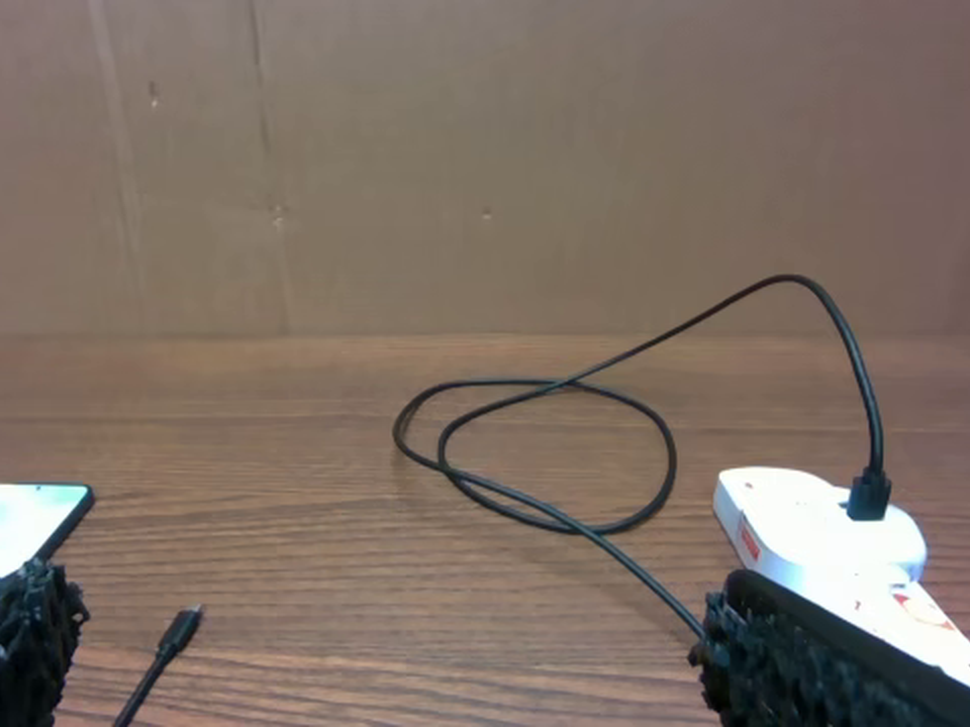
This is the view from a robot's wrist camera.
Switching this landscape shot to portrait by rotating it 90 degrees to the left, is the phone below or above the black plug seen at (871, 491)?
below
If the image's left-right axis were kept as is, which side of the black plug would the phone be on: right or left?
left
